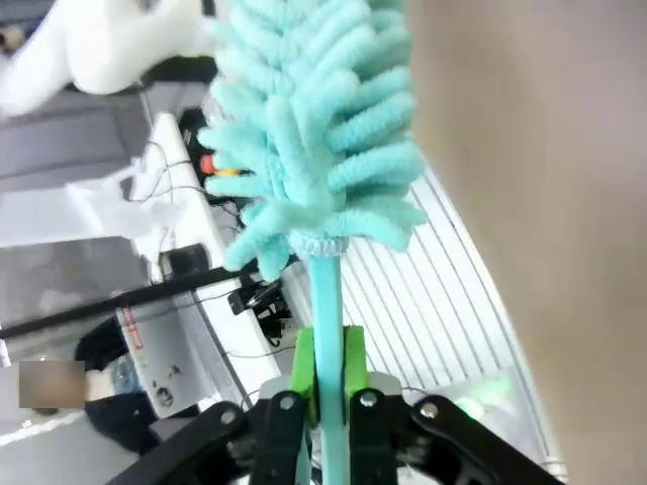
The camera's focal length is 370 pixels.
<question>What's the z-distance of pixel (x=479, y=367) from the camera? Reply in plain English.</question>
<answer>49.0 cm, roughly.</answer>
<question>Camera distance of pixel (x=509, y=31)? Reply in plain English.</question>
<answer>Its depth is about 25.0 cm.</answer>
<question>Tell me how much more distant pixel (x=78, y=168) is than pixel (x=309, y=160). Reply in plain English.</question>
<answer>Around 277.7 cm deeper.</answer>
